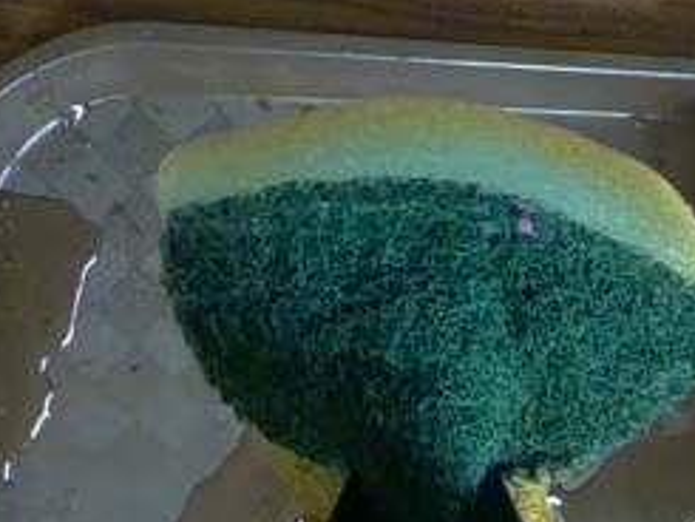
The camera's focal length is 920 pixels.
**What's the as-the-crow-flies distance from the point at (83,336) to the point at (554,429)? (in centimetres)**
15.0

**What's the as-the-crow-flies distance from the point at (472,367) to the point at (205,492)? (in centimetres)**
15.8

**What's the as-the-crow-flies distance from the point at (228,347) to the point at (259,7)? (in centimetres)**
13.7

